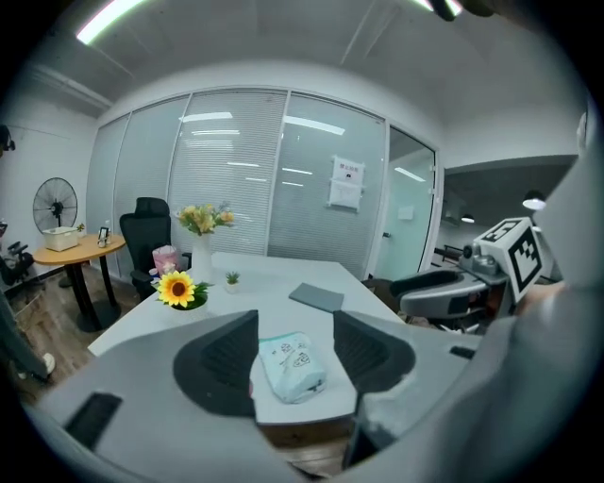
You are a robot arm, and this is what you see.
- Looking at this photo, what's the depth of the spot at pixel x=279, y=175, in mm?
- 1215mm
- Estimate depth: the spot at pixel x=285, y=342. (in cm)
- 32.6cm
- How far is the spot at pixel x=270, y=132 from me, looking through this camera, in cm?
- 111.0cm
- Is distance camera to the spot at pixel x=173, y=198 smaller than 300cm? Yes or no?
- yes
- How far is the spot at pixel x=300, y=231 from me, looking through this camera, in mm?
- 1345mm
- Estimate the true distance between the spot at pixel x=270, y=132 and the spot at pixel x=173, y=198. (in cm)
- 112.6cm
